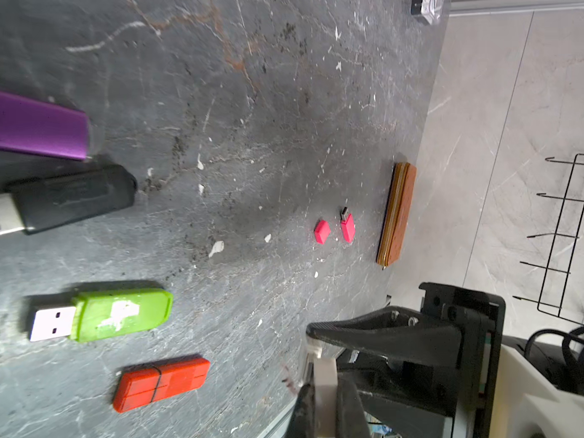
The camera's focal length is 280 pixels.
> Measure the width of the red drive at pixel column 150, row 385 from the image. No need to be exact. Reply in plain English.
The red drive at pixel column 150, row 385 has a width of 20 mm.
> In this picture, how far from the camera is the red drive at pixel column 150, row 385? No need to be exact. Reply in plain English.
In camera coordinates, the red drive at pixel column 150, row 385 has a depth of 151 mm.
